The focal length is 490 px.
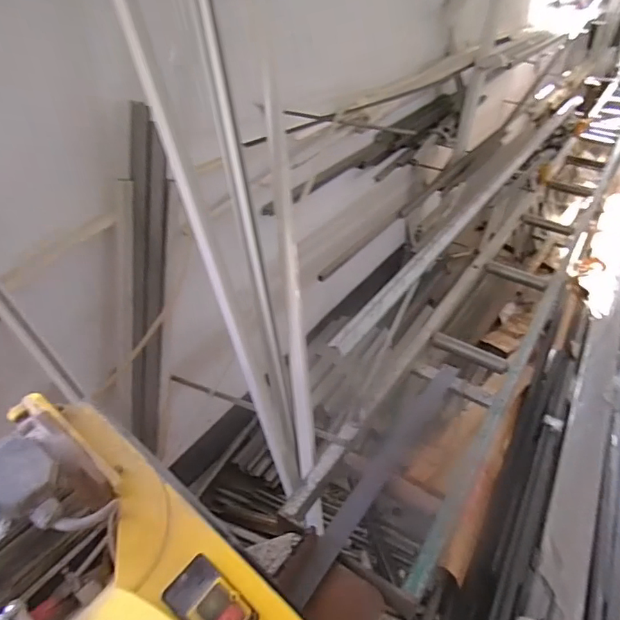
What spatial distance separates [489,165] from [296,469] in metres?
2.177

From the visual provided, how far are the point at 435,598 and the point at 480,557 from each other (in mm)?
190

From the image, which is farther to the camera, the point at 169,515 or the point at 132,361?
the point at 132,361

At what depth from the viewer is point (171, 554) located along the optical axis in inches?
20.03

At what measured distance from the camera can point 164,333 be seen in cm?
97.0

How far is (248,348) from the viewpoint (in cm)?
84.8

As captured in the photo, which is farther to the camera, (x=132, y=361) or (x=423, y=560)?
(x=132, y=361)

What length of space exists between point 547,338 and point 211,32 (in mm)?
2175

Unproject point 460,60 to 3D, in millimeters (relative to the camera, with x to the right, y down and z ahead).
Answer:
(594, -981, 1915)

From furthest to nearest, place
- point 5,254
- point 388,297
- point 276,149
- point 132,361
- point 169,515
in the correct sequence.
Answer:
point 388,297 → point 132,361 → point 276,149 → point 5,254 → point 169,515

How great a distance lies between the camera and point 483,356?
46.59 inches

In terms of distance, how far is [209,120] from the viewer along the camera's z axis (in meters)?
0.732

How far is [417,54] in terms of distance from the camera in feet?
6.590

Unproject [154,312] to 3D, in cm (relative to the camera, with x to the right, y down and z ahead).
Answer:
(-29.5, 0.5, 92.2)

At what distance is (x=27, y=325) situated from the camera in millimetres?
713

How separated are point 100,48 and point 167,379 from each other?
61.3 centimetres

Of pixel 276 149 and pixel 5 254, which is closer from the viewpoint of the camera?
pixel 5 254

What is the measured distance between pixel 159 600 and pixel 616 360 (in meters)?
2.408

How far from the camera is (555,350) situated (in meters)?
2.280

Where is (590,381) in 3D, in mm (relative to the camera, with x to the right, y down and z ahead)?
(1233, 315, 2139)

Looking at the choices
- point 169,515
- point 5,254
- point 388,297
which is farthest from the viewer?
point 388,297

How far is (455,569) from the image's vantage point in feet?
4.300

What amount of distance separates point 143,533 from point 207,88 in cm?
60.0
